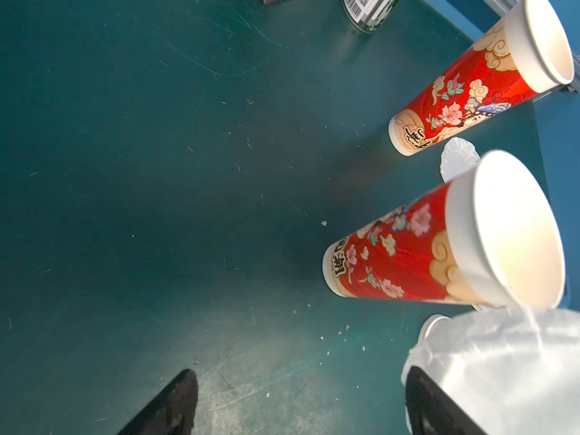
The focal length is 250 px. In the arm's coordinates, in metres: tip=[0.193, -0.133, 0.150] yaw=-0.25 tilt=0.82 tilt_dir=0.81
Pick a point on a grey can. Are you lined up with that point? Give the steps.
Grey can: pixel (368, 5)
Where the gripper would land if lowered vertically: (225, 324)
Offset right in the picture ~ 0.162 m
Offset up in the picture ~ 0.387 m
Picture right, in the arm's axes = (cos(yaw), sin(yaw)) = (cos(-0.25), sin(-0.25)) = (0.969, -0.247)
Picture up, in the arm's axes = (-sin(yaw), cos(yaw)) = (0.247, 0.969)
Move = offset right * picture right + offset up * picture up = 0.162 * (0.969, -0.247) + 0.387 * (0.247, 0.969) = (0.253, 0.335) m
New position = tip + move = (0.193, -0.133) + (0.253, 0.335) = (0.446, 0.202) m
Distance to move = sqrt(0.253**2 + 0.335**2) = 0.420 m
Lined up (within 0.02 m)? 0.420 >= 0.02, so no
